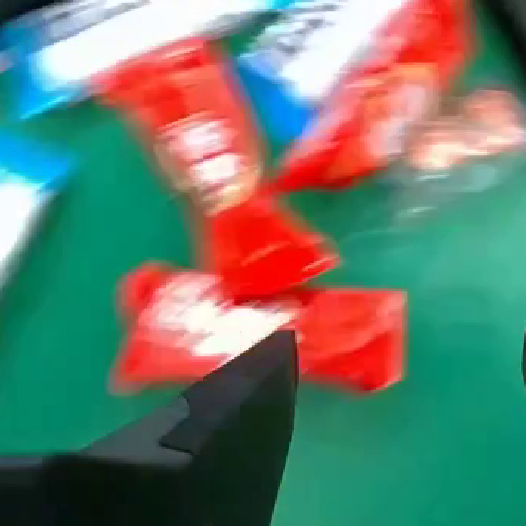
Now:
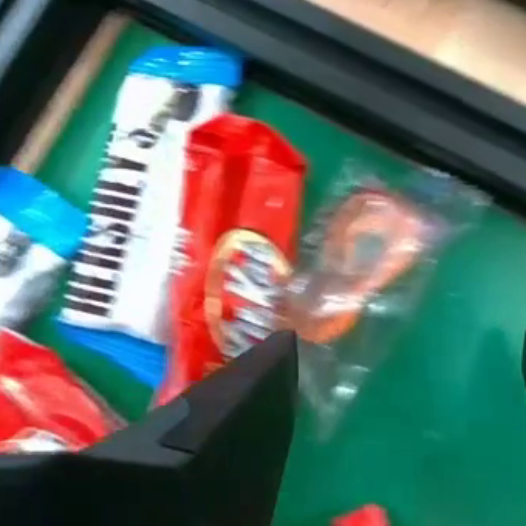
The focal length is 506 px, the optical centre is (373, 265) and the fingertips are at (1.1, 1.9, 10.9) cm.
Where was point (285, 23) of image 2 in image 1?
out of view
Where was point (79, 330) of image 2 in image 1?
[253, 67]
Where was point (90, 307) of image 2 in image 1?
[272, 56]
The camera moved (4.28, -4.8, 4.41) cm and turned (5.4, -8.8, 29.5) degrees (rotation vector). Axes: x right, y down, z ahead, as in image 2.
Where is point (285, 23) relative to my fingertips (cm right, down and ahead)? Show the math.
In image 1: out of view, so can't triangulate
Depth ≈ 14.0 cm
Right of the camera = (x - centre x) × depth / focal length = (285 - 373) × 14.0 / 506 = -2.4 cm
Down from the camera = (y - centre y) × depth / focal length = (23 - 265) × 14.0 / 506 = -6.7 cm
From the fingertips = (right, down, depth) - fingertips = (-2.4, -6.7, 14.0) - (1.1, 1.9, 10.9) = (-3.5, -8.6, 3.1) cm
If I closed now, would that point be between the fingertips? no
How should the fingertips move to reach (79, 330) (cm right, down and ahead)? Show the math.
In image 1: (253, 67)
Lens distortion: small
With the camera's turn undone = (253, 67) rotated by (-5.4, 8.8, -29.5) degrees = (267, 184)
Disparity in x = 267 - 79 = 188 px
Pixels from centre = 267 - 373 = -106 px
Depth = (focal length × move right - pixels from centre × move ahead) / disparity = (506 × 4.28 - (-106) × 4.41) / 188 = (2165.68 - (-467.46)) / 188 = 2633.14 / 188 = 14.0 cm
Right of the camera = (x - centre x) × depth / focal length = (79 - 373) × 14.0 / 506 = -8.1 cm
Down from the camera = (y - centre y) × depth / focal length = (330 - 265) × 14.0 / 506 = 1.8 cm
From the fingertips = (right, down, depth) - fingertips = (-8.1, 1.8, 14.0) - (1.1, 1.9, 10.9) = (-9.2, -0.1, 3.1) cm
If I closed now, would that point be between the fingertips? no
